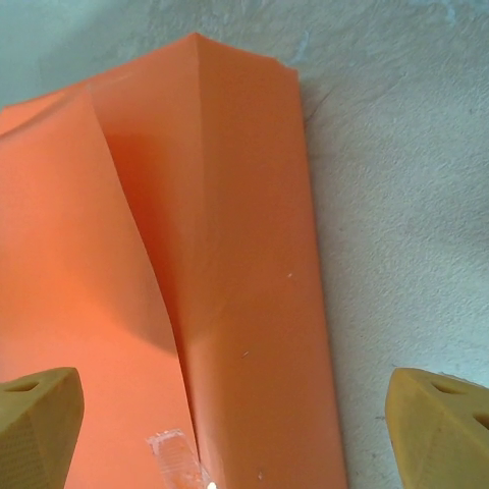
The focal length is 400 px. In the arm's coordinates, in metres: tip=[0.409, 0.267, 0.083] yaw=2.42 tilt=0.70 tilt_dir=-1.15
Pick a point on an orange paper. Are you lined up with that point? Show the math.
Orange paper: at (163, 165)
Going straight down, the gripper lands at: (349, 306)
Offset right in the image ≈ -0.022 m
Offset up in the image ≈ 0.051 m
Image right, in the arm's axes = (cos(yaw), sin(yaw)) = (cos(2.42), sin(2.42)) = (-0.751, 0.661)
Image up, in the arm's axes = (-sin(yaw), cos(yaw)) = (-0.661, -0.751)
Move = offset right × image right + offset up × image up = -0.022 × (-0.751, 0.661) + 0.051 × (-0.661, -0.751) = (-0.017, -0.053) m
Target = tip + move = (0.409, 0.267) + (-0.017, -0.053) = (0.392, 0.214) m
Length of the move = √((-0.017)² + (-0.053)²) = 0.056 m
Lined up (within 0.02 m)? 0.056 ≥ 0.02, so no
